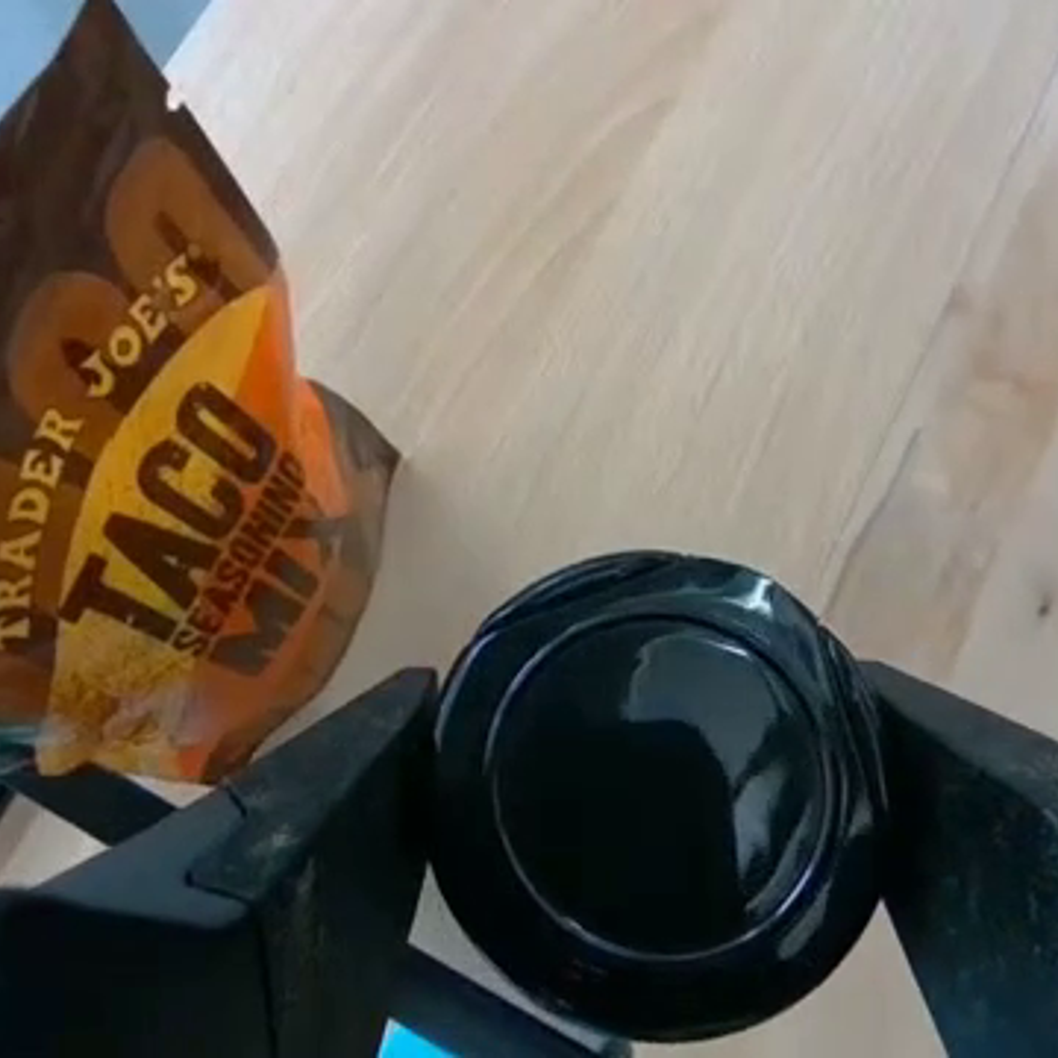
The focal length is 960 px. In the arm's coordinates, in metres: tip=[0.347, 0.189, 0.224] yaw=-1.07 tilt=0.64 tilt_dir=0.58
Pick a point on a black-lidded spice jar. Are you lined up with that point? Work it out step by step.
Black-lidded spice jar: pixel (659, 792)
Where the gripper would land if lowered straight down: (629, 702)
Offset right in the picture ≈ 0.002 m
Offset up in the picture ≈ -0.010 m
Picture right, in the arm's axes = (cos(yaw), sin(yaw)) = (cos(-1.07), sin(-1.07)) = (0.480, -0.877)
Picture up, in the arm's axes = (-sin(yaw), cos(yaw)) = (0.877, 0.480)
Move = offset right * picture right + offset up * picture up = 0.002 * (0.480, -0.877) + (-0.010) * (0.877, 0.480) = (-0.008, -0.007) m
New position = tip + move = (0.347, 0.189) + (-0.008, -0.007) = (0.339, 0.182) m
Length of the move = sqrt((-0.008)^2 + (-0.007)^2) = 0.011 m
Lined up (within 0.02 m)? 0.011 < 0.02, so yes
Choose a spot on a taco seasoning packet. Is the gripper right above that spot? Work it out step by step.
Taco seasoning packet: pixel (110, 501)
Where the gripper would land if lowered straight down: (629, 702)
Offset right in the picture ≈ -0.061 m
Offset up in the picture ≈ 0.024 m
Picture right, in the arm's axes = (cos(yaw), sin(yaw)) = (cos(-1.07), sin(-1.07)) = (0.480, -0.877)
Picture up, in the arm's axes = (-sin(yaw), cos(yaw)) = (0.877, 0.480)
Move = offset right * picture right + offset up * picture up = -0.061 * (0.480, -0.877) + 0.024 * (0.877, 0.480) = (-0.008, 0.065) m
New position = tip + move = (0.347, 0.189) + (-0.008, 0.065) = (0.339, 0.254) m
Length of the move = sqrt((-0.008)^2 + 0.065^2) = 0.065 m
Lined up (within 0.02 m)? 0.065 >= 0.02, so no
